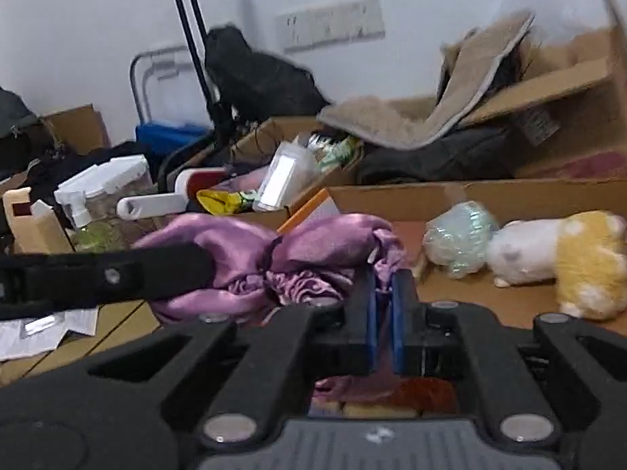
Which side edge of the image is the iridescent ball not nearer to than the yellow-and-white plush toy, right or left?
right

Which side edge of the image is the iridescent ball not nearer to than the yellow-and-white plush toy, left or right?
right

